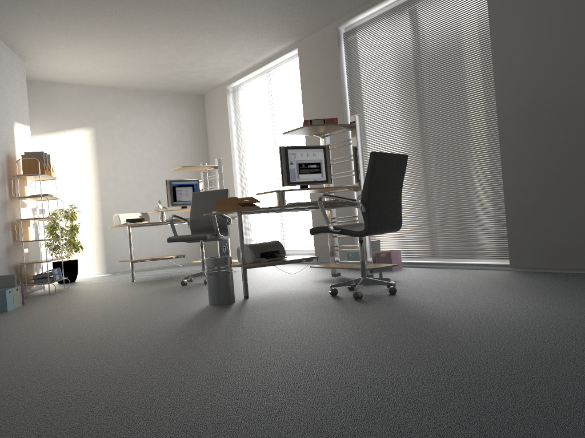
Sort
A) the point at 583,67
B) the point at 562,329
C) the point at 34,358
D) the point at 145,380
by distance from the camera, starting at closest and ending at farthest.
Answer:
1. the point at 145,380
2. the point at 562,329
3. the point at 34,358
4. the point at 583,67

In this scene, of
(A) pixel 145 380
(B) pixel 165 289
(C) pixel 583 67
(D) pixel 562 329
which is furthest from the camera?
(B) pixel 165 289

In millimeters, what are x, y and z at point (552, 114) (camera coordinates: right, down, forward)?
(2138, -857, 4163)

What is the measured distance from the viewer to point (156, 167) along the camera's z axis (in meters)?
8.49

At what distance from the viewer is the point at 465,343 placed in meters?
2.26

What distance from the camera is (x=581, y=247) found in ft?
13.3

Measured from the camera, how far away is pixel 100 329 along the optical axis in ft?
10.9

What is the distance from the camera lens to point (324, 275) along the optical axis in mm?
5351

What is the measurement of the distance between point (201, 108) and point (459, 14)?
526 cm

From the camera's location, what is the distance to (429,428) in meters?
1.41

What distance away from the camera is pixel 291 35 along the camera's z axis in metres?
6.53

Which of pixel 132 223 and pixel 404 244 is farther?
pixel 132 223

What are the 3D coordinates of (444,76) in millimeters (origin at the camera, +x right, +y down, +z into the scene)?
(1520, -1423, 5057)

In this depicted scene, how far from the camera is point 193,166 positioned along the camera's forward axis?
273 inches

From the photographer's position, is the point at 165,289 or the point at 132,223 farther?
the point at 132,223

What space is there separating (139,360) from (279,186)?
5.42 m

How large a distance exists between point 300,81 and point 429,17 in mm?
2232

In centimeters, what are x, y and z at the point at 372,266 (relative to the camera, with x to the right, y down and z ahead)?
(72, 43, 454)

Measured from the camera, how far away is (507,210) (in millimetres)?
4537

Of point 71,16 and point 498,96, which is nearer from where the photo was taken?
point 498,96

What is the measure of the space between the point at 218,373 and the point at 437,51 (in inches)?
165

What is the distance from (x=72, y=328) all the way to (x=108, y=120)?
210 inches

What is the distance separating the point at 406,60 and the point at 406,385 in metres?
4.40
